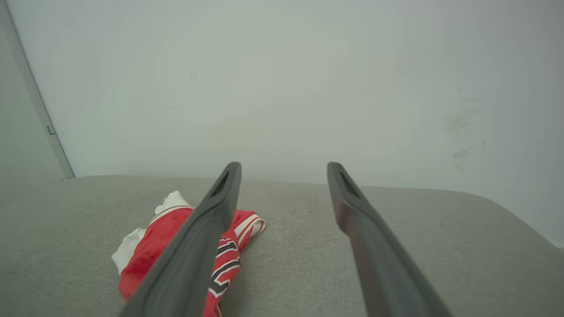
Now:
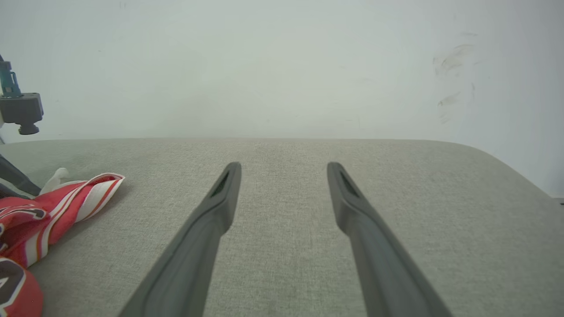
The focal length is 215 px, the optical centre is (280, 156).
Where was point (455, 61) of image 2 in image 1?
[464, 121]
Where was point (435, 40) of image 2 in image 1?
[445, 105]
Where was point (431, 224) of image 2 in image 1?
[438, 260]
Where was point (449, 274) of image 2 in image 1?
[450, 297]
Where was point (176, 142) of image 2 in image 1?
hidden
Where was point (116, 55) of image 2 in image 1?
[183, 111]
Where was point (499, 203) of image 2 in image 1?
[499, 247]
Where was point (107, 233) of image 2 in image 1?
hidden
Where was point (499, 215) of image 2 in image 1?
[497, 256]
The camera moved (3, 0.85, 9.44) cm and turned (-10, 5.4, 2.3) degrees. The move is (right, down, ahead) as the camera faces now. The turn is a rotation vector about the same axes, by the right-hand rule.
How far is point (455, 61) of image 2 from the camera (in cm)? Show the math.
Same point in image 1: (464, 121)
Lens distortion: too large to triangulate
Depth by eye ~ 45.6 cm
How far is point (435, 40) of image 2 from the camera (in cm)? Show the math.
Same point in image 1: (445, 105)
Lens distortion: too large to triangulate
Depth by eye ~ 44.1 cm
